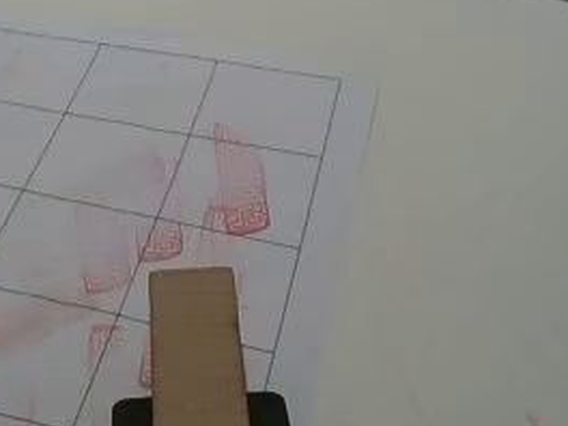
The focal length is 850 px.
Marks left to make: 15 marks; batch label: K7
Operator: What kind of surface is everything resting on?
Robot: A plain, pale, flat surface.
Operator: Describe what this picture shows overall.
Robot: A brown, flat-sided piece with a black part at its base reaches in from the bottom edge, over a white sheet ruled with a slanted grid. Several red or pink printed marks and smears are scattered across the grid. The area to the right is pale and mostly empty.
Operator: Guess how far the surface at (566, 110) is from the lens.
Robot: Approximately 0.233 m.
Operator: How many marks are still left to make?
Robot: 15 marks
Operator: Length of the straight line joining the surface at (424, 360) and the stamp at (196, 390)?
Robot: Approximately 0.060 m.
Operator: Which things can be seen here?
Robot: A sheet with grid lines, red printed marks and smudges, a brown flat-sided piece, and a black part at the bottom edge.
Operator: Can you tell how far the stamp at (196, 390) is from the camera?
Robot: Approximately 0.165 m.
